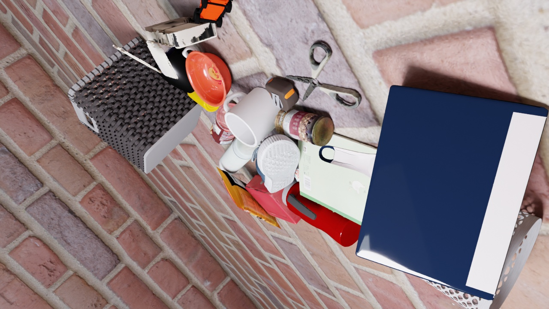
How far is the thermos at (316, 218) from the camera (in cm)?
89.6
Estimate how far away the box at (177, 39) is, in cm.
77.3
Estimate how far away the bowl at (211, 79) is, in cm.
87.0
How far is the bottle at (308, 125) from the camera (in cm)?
75.2
